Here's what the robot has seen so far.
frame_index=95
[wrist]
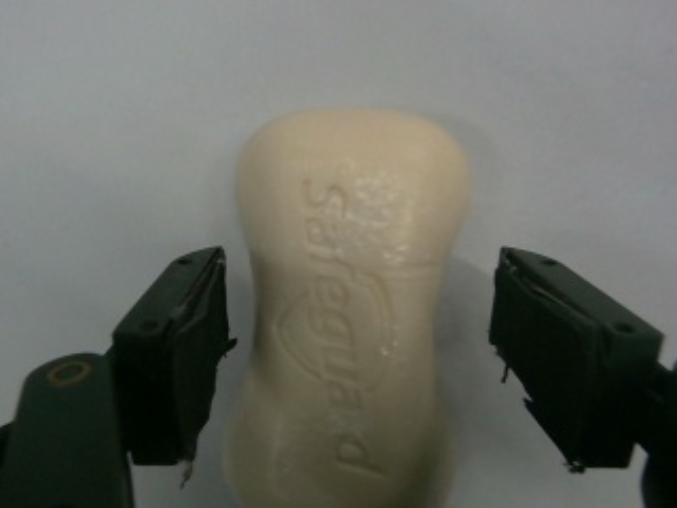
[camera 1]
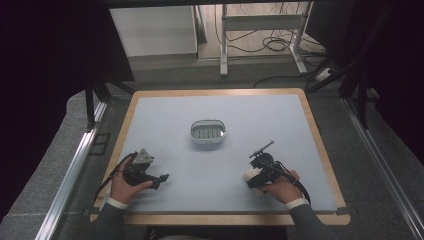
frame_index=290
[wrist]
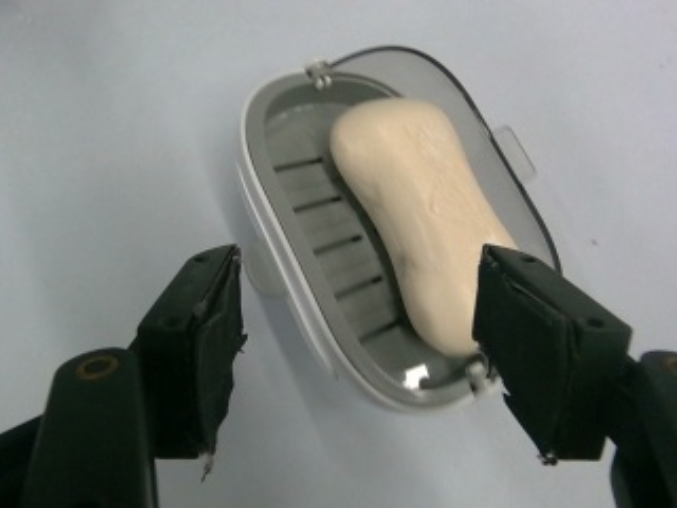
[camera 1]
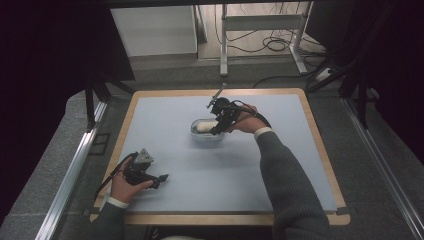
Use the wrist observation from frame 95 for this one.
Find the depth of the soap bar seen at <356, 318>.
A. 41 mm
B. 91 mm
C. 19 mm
B.

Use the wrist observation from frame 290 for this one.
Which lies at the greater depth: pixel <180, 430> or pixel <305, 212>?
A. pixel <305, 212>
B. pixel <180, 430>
A.

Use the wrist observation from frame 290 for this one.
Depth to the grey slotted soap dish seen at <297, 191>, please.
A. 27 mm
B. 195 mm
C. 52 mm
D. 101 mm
B.

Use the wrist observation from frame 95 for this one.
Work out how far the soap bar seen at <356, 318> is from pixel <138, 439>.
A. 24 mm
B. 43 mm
B.

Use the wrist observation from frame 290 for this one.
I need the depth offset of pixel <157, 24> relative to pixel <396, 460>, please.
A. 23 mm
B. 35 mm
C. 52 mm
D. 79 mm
B.

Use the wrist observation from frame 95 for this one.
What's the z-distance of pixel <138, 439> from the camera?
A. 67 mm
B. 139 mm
A.

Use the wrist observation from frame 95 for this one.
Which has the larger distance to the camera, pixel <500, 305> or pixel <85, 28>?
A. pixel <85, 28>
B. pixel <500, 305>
A.

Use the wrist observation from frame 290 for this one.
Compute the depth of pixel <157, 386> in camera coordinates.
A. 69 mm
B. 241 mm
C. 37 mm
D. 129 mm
A.

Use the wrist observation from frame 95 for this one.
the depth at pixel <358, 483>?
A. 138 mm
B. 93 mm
B.

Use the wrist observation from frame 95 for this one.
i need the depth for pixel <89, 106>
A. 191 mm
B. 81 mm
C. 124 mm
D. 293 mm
C.

